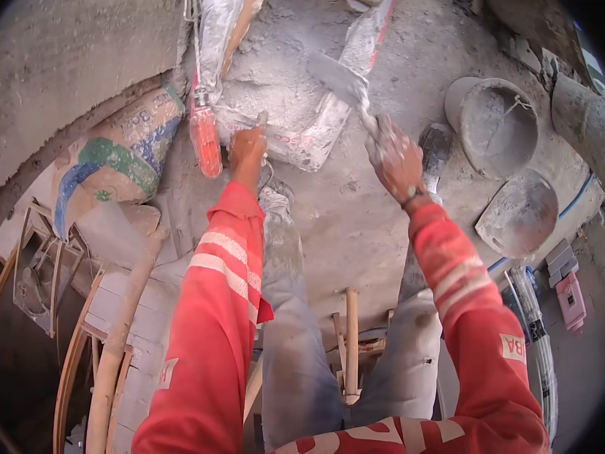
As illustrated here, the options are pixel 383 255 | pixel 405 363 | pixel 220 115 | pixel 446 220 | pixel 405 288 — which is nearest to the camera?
pixel 446 220

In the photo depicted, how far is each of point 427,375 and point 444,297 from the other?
221 mm

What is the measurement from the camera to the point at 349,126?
1.991ft

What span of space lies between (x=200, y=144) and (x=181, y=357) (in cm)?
42.0

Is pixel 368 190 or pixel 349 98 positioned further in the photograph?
pixel 368 190

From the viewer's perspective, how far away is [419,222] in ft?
1.05

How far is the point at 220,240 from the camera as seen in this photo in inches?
10.57

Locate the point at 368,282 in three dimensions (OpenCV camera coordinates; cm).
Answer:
(35.7, 29.8, 119.6)

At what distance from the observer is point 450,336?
269mm

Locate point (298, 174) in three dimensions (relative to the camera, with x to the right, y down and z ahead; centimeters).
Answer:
(-1.0, -16.8, 73.0)

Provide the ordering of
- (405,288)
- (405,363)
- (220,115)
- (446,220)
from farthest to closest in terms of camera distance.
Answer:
1. (405,288)
2. (220,115)
3. (405,363)
4. (446,220)

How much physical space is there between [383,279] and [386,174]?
3.074 ft

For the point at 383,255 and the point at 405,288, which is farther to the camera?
the point at 383,255

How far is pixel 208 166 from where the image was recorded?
0.47 m

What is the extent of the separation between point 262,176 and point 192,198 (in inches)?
12.39

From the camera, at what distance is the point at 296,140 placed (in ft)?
1.63

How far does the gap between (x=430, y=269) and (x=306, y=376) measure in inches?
12.84

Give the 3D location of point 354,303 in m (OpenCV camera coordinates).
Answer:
(0.275, 0.392, 1.141)

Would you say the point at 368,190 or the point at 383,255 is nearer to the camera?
the point at 368,190

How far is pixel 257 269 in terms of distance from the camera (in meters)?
0.28

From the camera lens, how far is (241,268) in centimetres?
25.7

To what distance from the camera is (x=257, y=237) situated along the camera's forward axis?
1.017ft

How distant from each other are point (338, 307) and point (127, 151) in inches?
55.60
